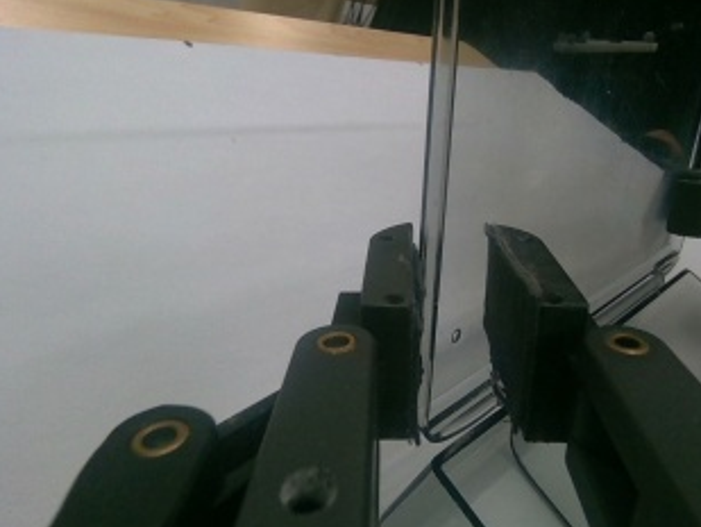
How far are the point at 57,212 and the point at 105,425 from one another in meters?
0.08

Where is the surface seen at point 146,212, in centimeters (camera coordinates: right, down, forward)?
(-7.3, -1.8, 18.6)

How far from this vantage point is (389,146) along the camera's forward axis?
0.947 feet

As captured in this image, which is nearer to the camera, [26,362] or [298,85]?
[26,362]

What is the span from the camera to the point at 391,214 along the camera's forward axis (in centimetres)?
24.0

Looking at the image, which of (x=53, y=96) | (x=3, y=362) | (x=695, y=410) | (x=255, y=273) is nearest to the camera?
(x=695, y=410)

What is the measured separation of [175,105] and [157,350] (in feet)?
0.45

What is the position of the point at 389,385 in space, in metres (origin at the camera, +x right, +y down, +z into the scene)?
(0.007, 0.021, 0.083)

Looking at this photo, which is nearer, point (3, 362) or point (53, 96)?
point (3, 362)

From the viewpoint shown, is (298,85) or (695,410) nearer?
(695,410)

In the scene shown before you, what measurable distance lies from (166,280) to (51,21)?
0.21 metres

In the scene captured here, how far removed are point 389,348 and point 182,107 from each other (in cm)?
20.2

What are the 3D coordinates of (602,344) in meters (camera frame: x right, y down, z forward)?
(0.037, 0.012, 0.069)

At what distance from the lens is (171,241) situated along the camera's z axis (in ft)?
0.59

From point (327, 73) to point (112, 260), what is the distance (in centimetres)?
21.4

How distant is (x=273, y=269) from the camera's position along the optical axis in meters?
0.19

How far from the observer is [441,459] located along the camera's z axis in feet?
0.50

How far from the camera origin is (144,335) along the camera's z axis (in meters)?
0.15

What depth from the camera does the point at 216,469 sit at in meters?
0.06

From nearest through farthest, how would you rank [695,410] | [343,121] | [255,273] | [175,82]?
[695,410] → [255,273] → [175,82] → [343,121]

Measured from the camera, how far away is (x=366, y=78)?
0.35 m

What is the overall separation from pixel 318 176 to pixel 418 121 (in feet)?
0.40

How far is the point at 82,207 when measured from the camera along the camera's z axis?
178 mm
